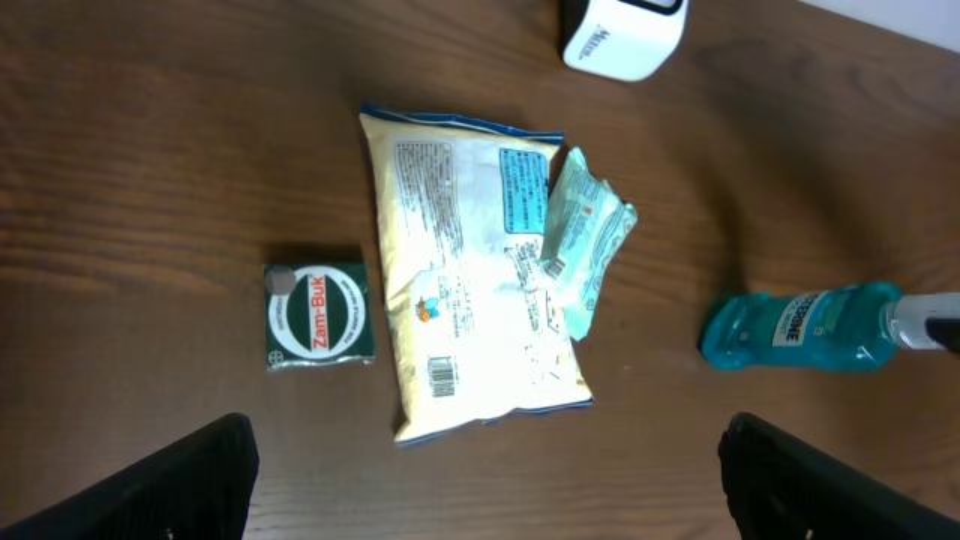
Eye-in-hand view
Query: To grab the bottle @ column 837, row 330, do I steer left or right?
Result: right
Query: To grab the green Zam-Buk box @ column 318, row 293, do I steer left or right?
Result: left
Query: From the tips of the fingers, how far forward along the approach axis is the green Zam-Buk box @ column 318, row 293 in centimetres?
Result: 18.7 cm
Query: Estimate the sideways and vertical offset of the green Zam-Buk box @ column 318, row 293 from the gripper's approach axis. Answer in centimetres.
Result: left 10.0 cm, down 6.9 cm
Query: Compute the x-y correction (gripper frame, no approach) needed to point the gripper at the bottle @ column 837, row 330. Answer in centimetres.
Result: right 23.0 cm, down 10.0 cm
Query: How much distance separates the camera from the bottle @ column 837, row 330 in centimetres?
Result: 31.3 cm
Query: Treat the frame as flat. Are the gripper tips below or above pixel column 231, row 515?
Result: above
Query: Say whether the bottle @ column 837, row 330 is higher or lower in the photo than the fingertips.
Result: higher
